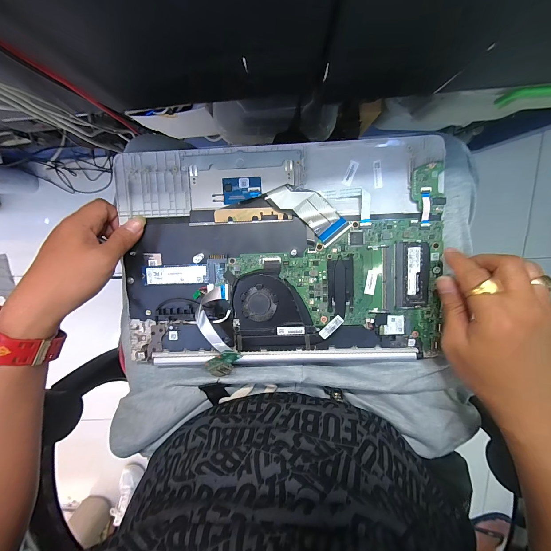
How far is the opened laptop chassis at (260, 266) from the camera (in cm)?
29.6
